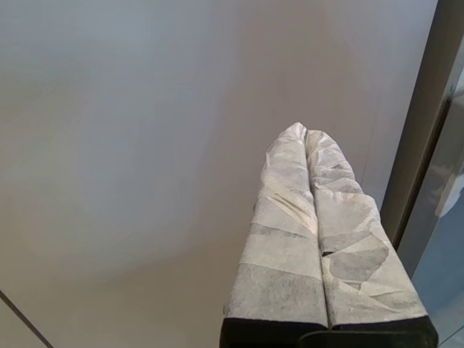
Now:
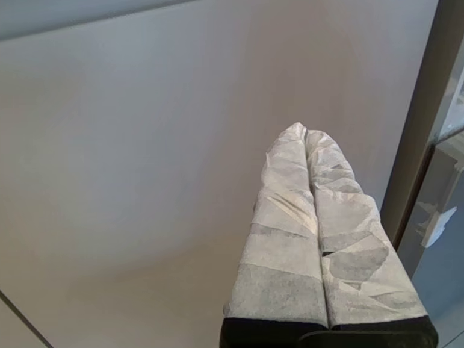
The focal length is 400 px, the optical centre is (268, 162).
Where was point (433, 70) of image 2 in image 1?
[451, 9]
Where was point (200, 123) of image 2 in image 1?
[187, 39]
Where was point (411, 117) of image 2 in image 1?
[425, 68]
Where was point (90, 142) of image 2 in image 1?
[51, 46]
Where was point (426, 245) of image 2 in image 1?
[441, 215]
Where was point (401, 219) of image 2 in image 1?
[411, 188]
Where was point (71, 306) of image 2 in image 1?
[41, 264]
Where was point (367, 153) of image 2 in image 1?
[377, 104]
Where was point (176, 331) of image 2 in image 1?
[165, 304]
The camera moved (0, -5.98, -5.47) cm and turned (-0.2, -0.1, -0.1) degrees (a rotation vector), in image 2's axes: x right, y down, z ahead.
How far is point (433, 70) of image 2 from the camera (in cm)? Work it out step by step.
In image 1: (451, 9)
Lens distortion: small
Without the rotation = (451, 9) rotated by (0.2, 0.1, 0.1) degrees = (452, 8)
Parallax in y = 8 - 70 = -62 px
Pixels from centre = 8 - 162 = -154 px
Depth = (focal length * move down - pixels from centre * move ahead) / parallax = (400 * (-5.98) - (-154) * (-5.47)) / (-62) = (-2392 - 842.38) / (-62) = -3234.38 / (-62) = 52.2 cm
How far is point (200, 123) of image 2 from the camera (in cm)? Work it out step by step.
In image 1: (187, 39)
Lens distortion: small
Without the rotation = (187, 39) rotated by (0.2, 0.1, 0.1) degrees = (188, 37)
Parallax in y = 37 - 123 = -86 px
Pixels from centre = 37 - 162 = -125 px
Depth = (focal length * move down - pixels from centre * move ahead) / parallax = (400 * (-5.98) - (-125) * (-5.47)) / (-86) = (-2392 - 683.75) / (-86) = -3075.75 / (-86) = 35.8 cm
